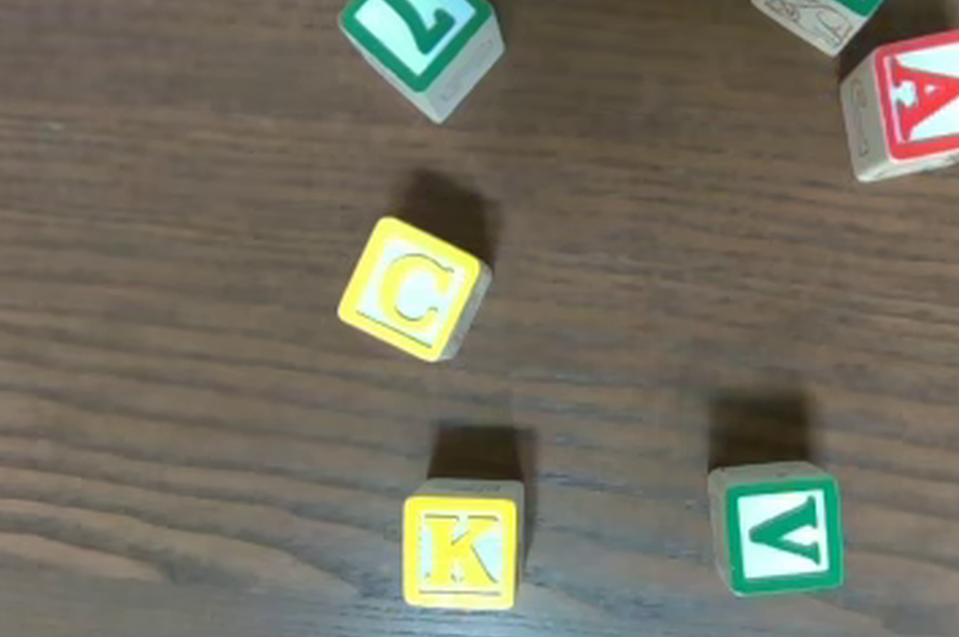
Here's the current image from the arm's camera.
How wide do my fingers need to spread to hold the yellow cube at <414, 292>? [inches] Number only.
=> 1.3
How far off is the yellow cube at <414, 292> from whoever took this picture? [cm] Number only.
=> 22.9
